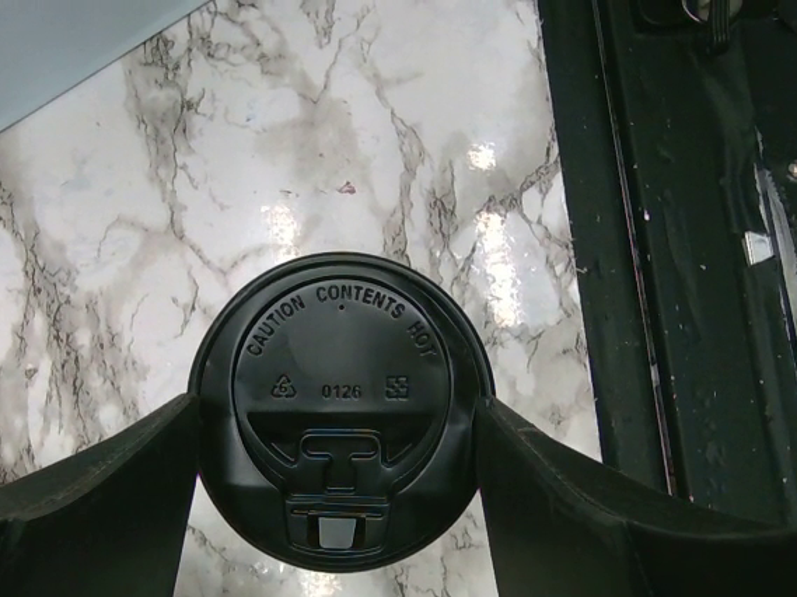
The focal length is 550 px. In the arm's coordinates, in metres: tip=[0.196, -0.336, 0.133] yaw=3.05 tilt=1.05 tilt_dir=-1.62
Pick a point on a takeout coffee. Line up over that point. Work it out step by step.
Takeout coffee: pixel (338, 407)
Spot straight below the gripper: (338, 412)
Offset right in the picture ≈ 0.000 m
Offset up in the picture ≈ 0.001 m
Picture right, in the arm's axes = (cos(yaw), sin(yaw)) = (cos(3.05), sin(3.05)) = (-0.996, 0.091)
Picture up, in the arm's axes = (-sin(yaw), cos(yaw)) = (-0.091, -0.996)
Move = offset right · picture right + offset up · picture up = 0.000 · (-0.996, 0.091) + 0.001 · (-0.091, -0.996) = (0.000, -0.001) m
Target = tip + move = (0.196, -0.336) + (0.000, -0.001) = (0.196, -0.337) m
Length of the move = √(0.000² + (-0.001)²) = 0.001 m
Lined up already (within 0.02 m)? 0.001 < 0.02, so yes
